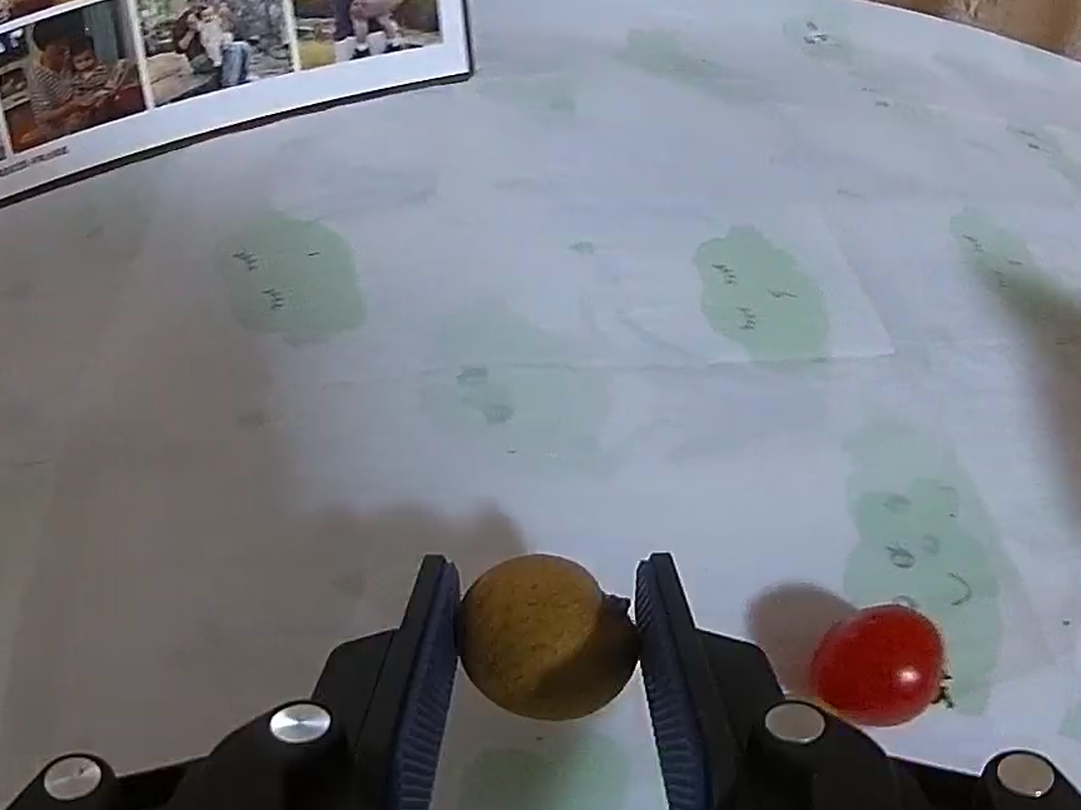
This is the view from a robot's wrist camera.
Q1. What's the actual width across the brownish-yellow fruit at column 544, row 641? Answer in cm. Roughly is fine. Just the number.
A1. 3

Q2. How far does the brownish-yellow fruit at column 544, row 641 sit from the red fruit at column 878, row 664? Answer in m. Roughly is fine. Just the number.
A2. 0.08

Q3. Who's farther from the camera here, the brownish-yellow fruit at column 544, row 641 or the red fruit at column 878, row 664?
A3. red fruit

